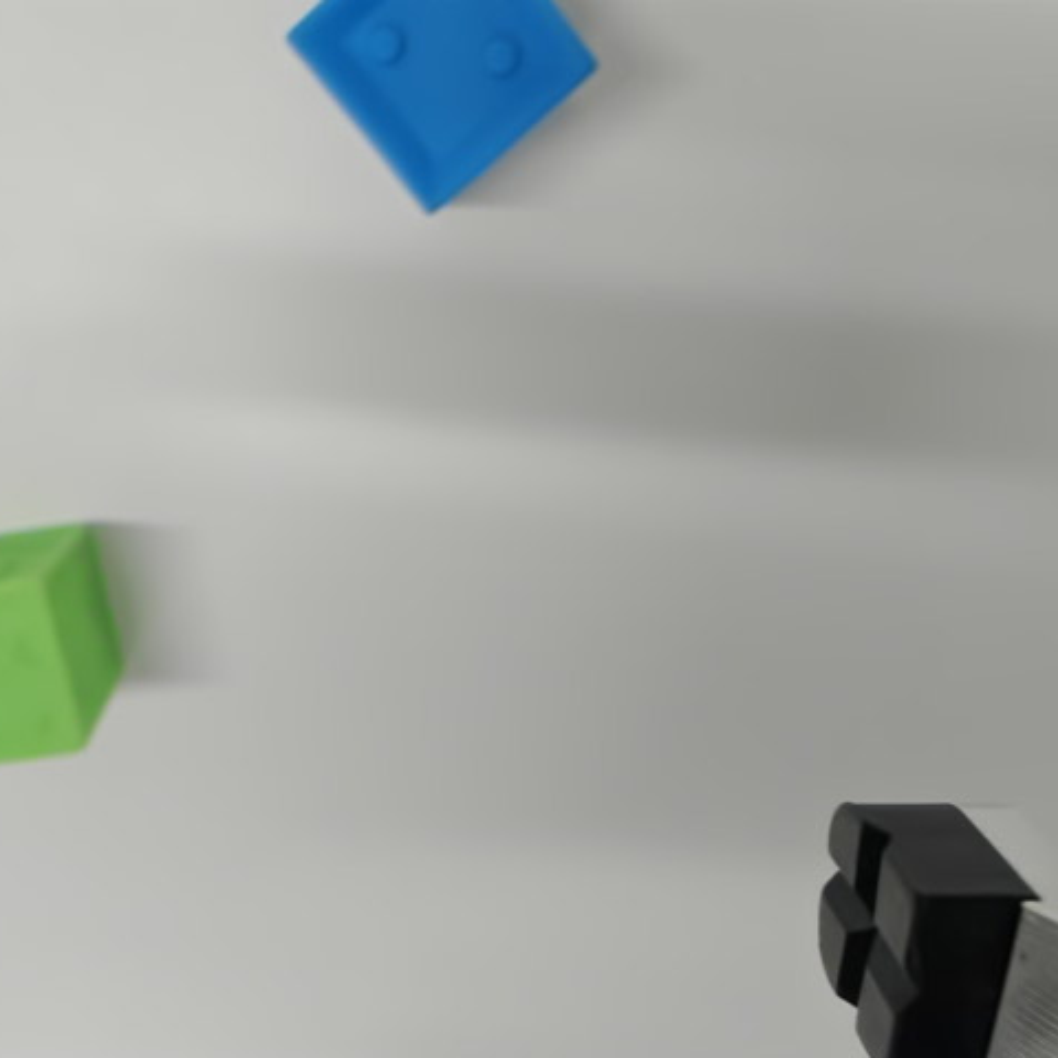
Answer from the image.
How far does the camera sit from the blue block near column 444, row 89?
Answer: Maybe 27.3 centimeters.
